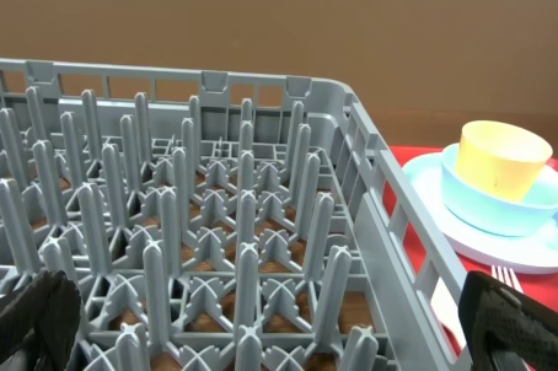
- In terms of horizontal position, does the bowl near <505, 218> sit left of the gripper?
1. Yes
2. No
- 2
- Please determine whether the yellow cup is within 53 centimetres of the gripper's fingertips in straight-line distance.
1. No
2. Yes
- 2
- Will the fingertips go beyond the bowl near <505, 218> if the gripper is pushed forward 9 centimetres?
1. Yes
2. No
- 2
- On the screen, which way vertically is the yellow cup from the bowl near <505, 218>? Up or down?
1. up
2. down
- 1
